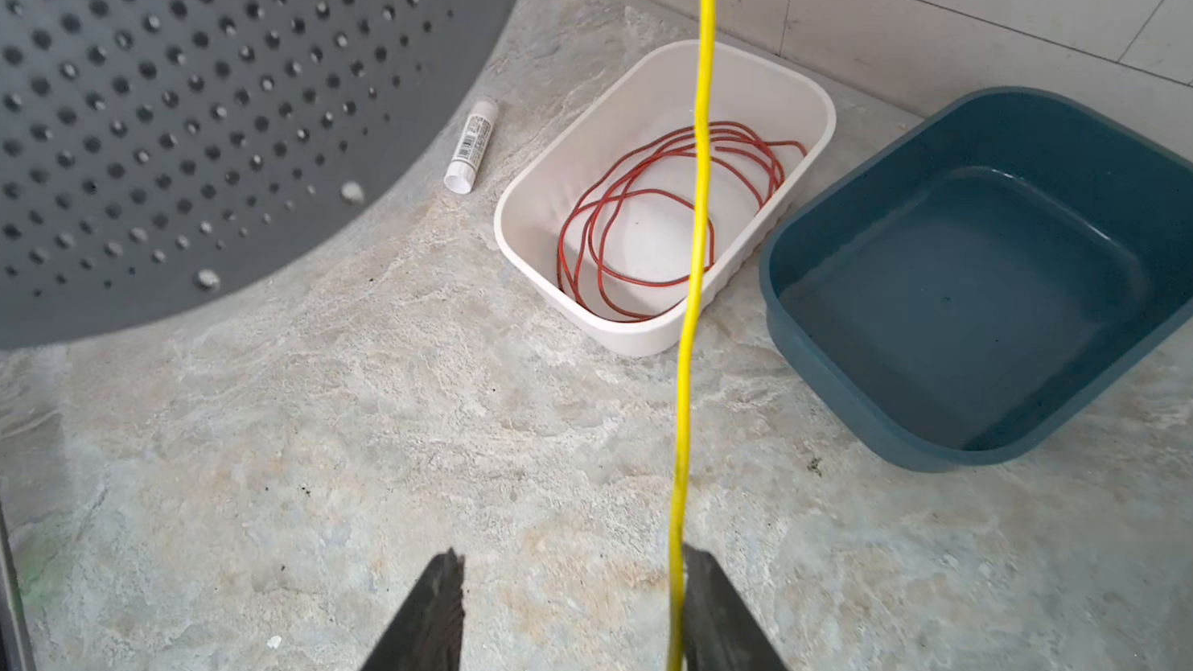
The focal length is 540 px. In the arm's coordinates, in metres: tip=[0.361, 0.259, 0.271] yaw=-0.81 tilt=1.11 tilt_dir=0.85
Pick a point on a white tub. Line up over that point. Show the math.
White tub: at (629, 331)
Going straight down, the gripper lands at: (647, 663)
Error right in the picture ≈ 0.006 m (measured in the arm's xy plane; from this camera angle, the point appears left of the landing spot)
Error up in the picture ≈ 0.153 m
Picture right, in the arm's axes = (cos(yaw), sin(yaw)) = (cos(-0.81), sin(-0.81)) = (0.689, -0.724)
Picture up, in the arm's axes = (-sin(yaw), cos(yaw)) = (0.724, 0.689)
Move = error right × picture right + error up × picture up = 0.006 × (0.689, -0.724) + 0.153 × (0.724, 0.689) = (0.115, 0.101) m
Target = tip + move = (0.361, 0.259) + (0.115, 0.101) = (0.476, 0.360) m
Length of the move = √(0.115² + 0.101²) = 0.153 m
Lined up already (within 0.02 m)? 0.153 ≥ 0.02, so no
